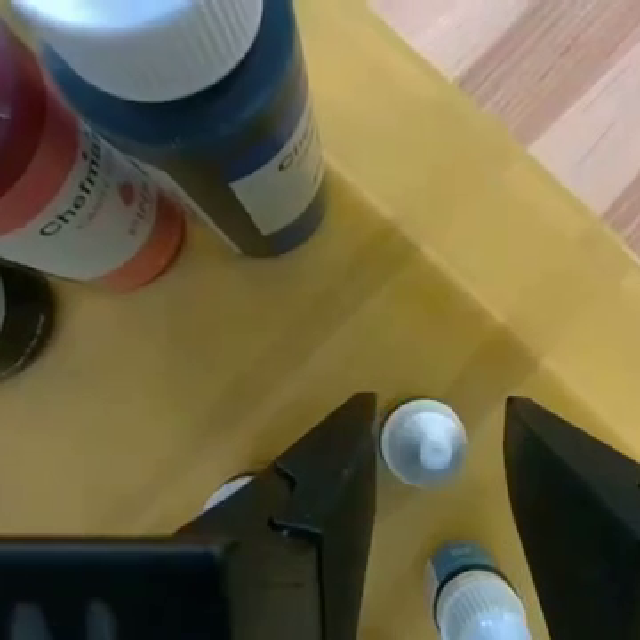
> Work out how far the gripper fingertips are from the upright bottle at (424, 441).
0.010 m
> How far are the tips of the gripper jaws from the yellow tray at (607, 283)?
0.073 m
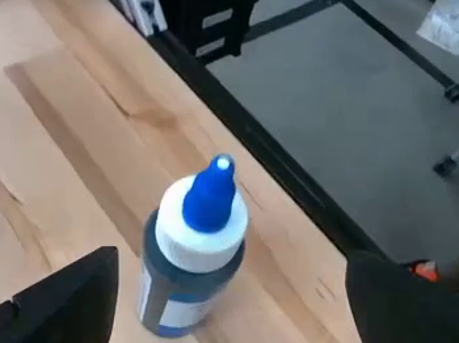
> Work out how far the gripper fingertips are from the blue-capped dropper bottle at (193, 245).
0.020 m
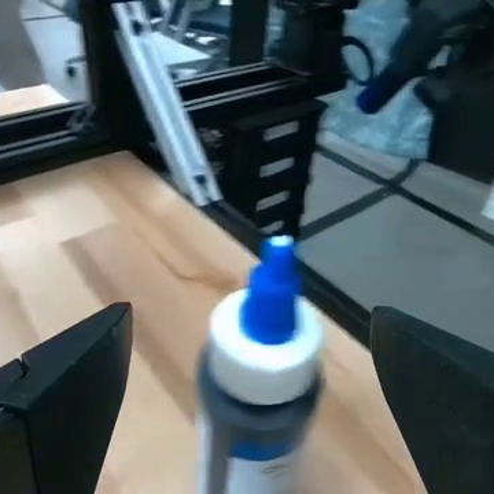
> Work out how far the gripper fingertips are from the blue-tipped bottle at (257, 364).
0.010 m
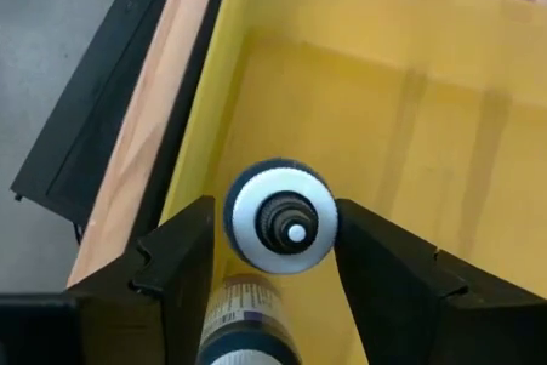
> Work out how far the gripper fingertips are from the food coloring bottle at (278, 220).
0.017 m
